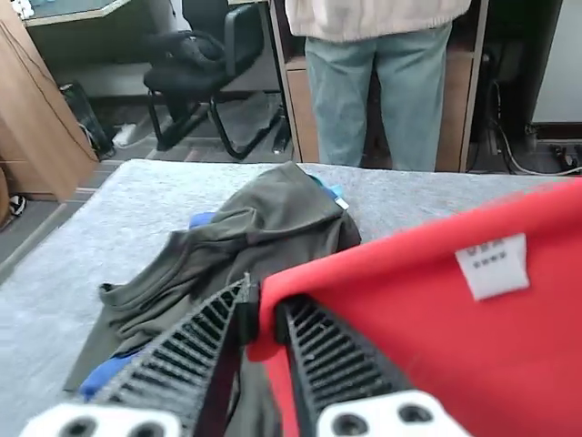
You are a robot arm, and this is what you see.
1. From where the camera stands, is point <406, 98> or point <426, 207> closer?
point <426, 207>
2. Which one is less deep in the scene, point <172, 135> or point <347, 412>?
point <347, 412>
3. Of point <231, 136> and point <573, 132>, which lies nearer to the camera?
point <573, 132>
4. Estimate depth: point <100, 112>.
241 cm
